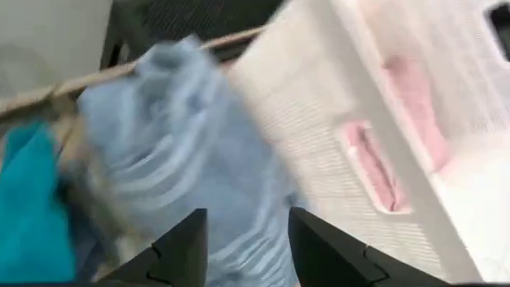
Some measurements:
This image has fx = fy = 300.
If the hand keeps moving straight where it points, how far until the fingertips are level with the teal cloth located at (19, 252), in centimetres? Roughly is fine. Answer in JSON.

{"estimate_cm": 8}

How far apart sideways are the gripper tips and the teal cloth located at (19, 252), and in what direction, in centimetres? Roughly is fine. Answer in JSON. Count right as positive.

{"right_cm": -15}

